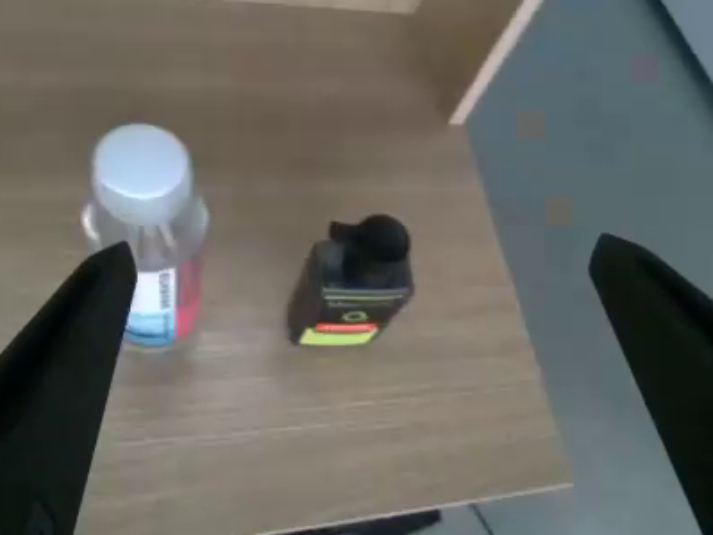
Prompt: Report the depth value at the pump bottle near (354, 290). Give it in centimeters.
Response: 36.7cm

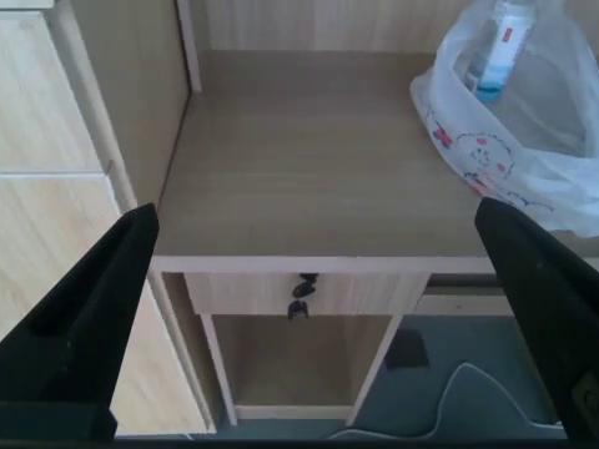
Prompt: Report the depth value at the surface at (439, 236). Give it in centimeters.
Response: 46.1cm

